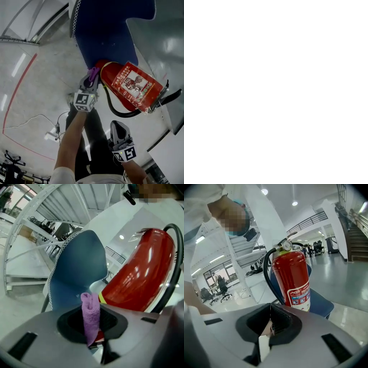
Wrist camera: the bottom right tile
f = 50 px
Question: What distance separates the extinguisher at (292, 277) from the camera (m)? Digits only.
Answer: 0.163

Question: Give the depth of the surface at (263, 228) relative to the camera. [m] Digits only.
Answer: 0.524

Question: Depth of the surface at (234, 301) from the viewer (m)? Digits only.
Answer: 1.570

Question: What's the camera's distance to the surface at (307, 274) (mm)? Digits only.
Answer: 178

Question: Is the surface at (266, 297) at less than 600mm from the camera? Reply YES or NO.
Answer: NO.

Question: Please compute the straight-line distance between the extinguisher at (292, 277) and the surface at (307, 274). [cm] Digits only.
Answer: 6.3

